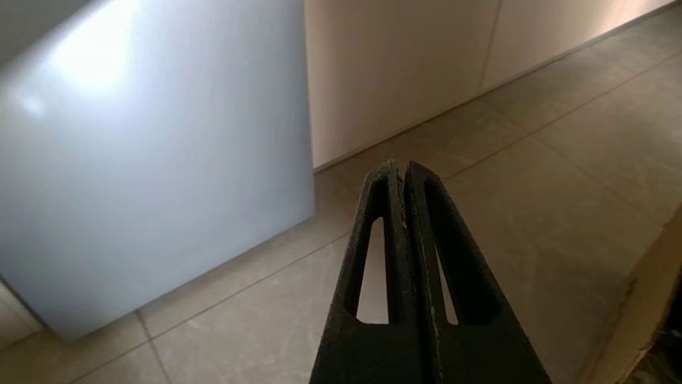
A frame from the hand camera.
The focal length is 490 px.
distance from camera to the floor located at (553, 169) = 52.0 in.
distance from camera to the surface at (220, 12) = 28.9 in.
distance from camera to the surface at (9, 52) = 24.1 in.
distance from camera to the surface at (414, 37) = 44.1 in.
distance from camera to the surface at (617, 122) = 56.9 in.
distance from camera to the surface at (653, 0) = 67.1 in.
